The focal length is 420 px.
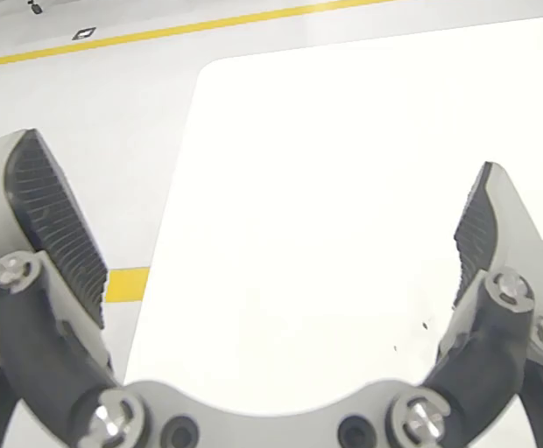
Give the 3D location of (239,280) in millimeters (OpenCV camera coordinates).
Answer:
(-24, 42, 334)

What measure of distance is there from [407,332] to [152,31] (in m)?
2.20

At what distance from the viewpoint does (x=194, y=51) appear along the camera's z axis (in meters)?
1.88

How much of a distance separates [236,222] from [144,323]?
0.346ft

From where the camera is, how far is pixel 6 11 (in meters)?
2.66

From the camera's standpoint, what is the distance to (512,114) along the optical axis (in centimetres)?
37.5

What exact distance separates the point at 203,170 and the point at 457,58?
30.3 cm

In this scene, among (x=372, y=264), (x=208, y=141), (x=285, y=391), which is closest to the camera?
(x=285, y=391)

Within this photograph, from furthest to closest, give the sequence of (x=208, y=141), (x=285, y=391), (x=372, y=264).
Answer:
(x=208, y=141) → (x=372, y=264) → (x=285, y=391)

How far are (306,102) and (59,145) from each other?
1.50 meters

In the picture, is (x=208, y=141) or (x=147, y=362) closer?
(x=147, y=362)

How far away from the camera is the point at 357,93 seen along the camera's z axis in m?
0.43

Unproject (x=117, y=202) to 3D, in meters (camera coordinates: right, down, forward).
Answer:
(-0.511, -0.071, 1.407)

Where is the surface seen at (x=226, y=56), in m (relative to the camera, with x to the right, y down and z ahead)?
(-0.206, -0.753, 1.807)

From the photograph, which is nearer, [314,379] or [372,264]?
[314,379]

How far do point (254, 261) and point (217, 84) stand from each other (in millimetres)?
245

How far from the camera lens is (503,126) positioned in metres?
0.37

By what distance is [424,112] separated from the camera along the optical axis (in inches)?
15.63

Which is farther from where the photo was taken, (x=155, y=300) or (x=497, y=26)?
(x=497, y=26)

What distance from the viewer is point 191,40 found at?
6.381 feet

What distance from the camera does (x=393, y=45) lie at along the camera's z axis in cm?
46.9

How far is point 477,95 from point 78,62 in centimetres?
212.4

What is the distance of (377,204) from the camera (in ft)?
1.15
